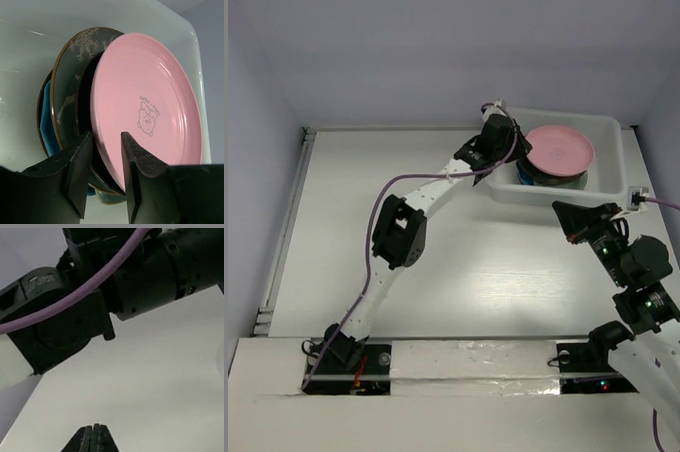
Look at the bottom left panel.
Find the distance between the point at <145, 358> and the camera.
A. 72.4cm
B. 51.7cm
A
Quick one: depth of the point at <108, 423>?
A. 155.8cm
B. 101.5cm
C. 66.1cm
C
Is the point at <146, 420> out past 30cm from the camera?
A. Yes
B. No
A
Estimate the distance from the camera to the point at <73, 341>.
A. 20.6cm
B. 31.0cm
B
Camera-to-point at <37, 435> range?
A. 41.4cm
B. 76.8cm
B
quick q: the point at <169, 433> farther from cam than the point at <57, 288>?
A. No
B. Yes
B
